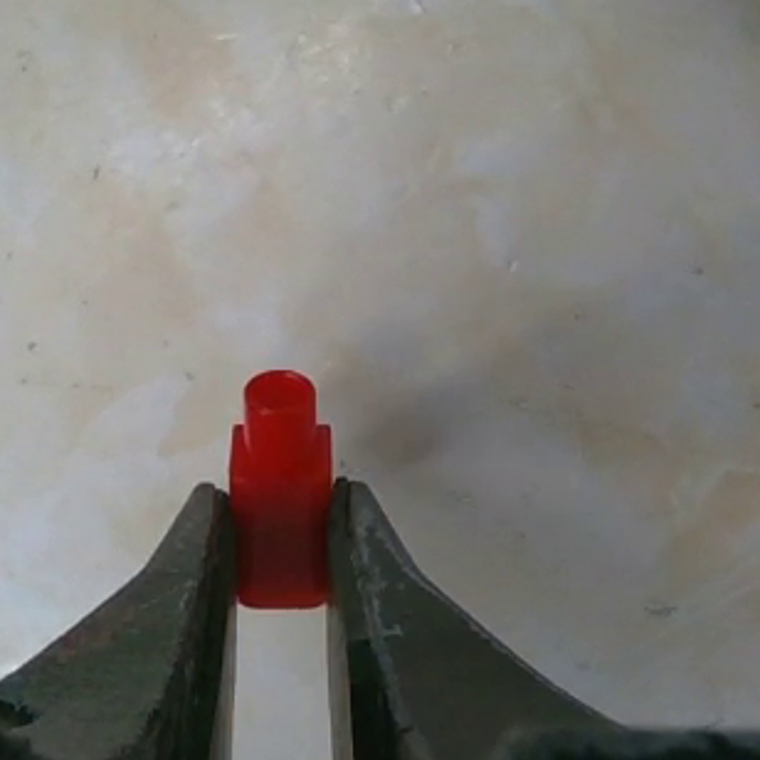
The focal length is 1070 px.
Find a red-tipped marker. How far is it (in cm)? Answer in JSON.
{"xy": [277, 442], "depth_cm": 13.3}
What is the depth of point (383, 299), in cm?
15.3
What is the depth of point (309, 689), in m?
0.18
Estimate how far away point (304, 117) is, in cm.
14.8
